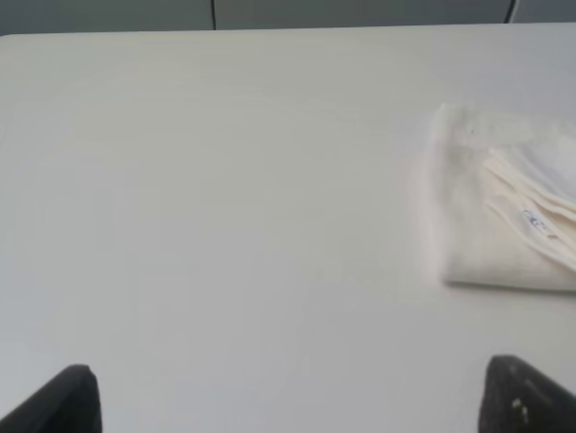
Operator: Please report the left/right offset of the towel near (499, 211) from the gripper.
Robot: About 183 millimetres right, I think.
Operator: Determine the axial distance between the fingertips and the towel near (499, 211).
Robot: Approx. 344 millimetres.
